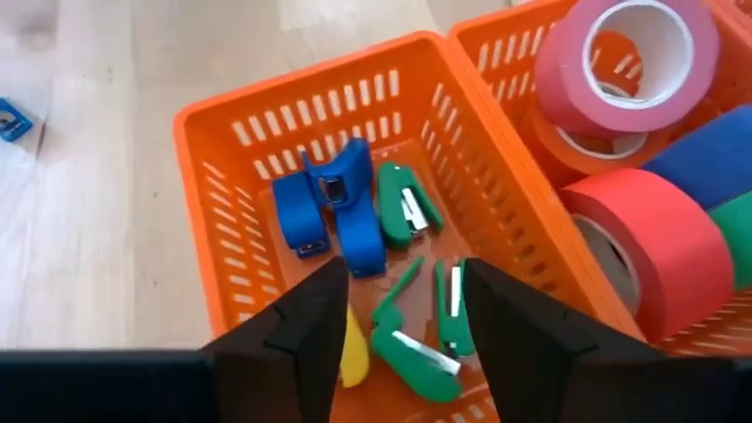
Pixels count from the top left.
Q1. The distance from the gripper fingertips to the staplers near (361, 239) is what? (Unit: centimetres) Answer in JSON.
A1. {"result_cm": 5.5}

